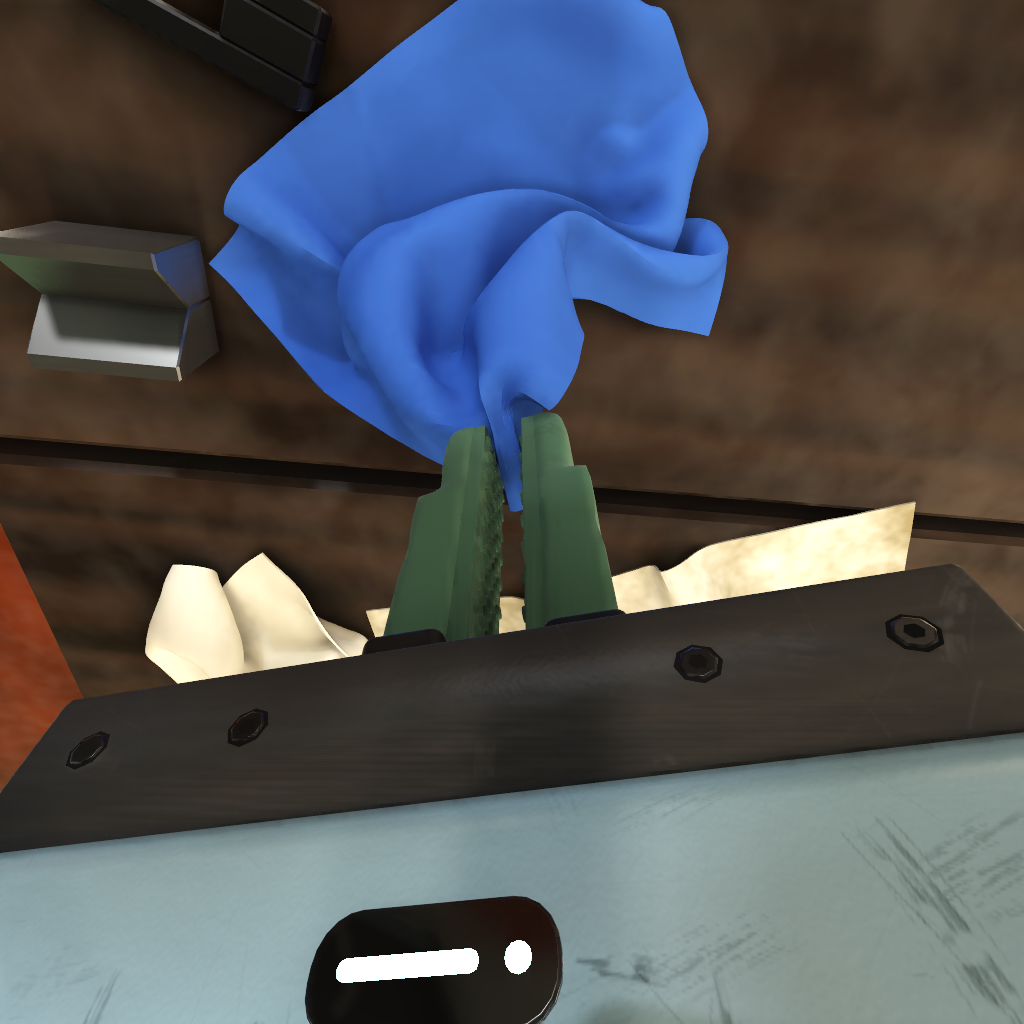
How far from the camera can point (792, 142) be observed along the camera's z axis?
229 mm

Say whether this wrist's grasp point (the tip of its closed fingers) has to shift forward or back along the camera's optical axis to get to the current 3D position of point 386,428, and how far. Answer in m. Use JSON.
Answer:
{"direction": "forward", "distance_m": 0.066}

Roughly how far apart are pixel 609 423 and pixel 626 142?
0.123 metres

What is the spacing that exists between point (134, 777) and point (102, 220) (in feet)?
0.882

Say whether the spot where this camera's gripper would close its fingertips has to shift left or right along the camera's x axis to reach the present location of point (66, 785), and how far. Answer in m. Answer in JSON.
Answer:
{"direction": "left", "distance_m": 0.050}

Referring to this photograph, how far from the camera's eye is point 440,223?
7.82 inches

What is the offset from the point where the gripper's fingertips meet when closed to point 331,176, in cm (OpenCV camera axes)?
(-7.2, -11.8, 7.5)

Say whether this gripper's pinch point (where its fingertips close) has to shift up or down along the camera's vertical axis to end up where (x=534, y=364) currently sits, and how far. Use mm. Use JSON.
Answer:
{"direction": "up", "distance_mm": 21}

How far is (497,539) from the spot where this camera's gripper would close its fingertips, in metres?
0.031

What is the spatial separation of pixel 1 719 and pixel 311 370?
2172mm

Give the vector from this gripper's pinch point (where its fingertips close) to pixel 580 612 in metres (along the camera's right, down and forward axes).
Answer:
(0.010, 0.031, -0.067)

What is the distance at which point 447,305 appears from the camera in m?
0.203

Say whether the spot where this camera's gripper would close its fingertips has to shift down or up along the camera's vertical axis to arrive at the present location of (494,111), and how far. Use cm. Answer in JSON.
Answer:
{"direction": "up", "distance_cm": 14.0}

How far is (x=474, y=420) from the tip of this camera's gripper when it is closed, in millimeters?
14

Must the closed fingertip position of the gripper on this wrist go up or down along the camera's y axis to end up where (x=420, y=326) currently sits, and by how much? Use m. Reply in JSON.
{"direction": "up", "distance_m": 0.045}

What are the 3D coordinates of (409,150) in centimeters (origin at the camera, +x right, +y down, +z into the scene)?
(-4.1, -14.5, 22.8)

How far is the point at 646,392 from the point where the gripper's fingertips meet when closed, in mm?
158

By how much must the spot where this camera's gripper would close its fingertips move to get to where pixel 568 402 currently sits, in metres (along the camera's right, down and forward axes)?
(0.029, -0.040, 0.138)

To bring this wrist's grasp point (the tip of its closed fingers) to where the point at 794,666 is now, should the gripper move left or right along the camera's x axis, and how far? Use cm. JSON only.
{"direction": "right", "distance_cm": 2.8}

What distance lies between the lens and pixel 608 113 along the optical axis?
22.1cm
